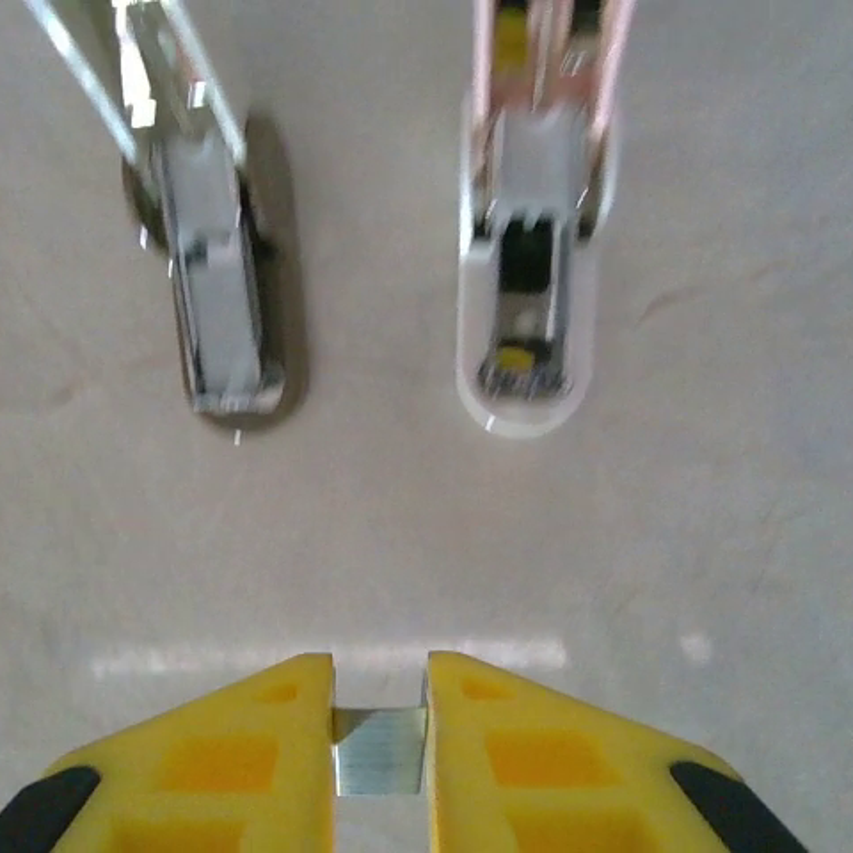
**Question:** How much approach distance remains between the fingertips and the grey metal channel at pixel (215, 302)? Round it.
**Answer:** 7 centimeters

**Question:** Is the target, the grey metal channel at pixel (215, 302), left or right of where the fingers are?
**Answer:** left

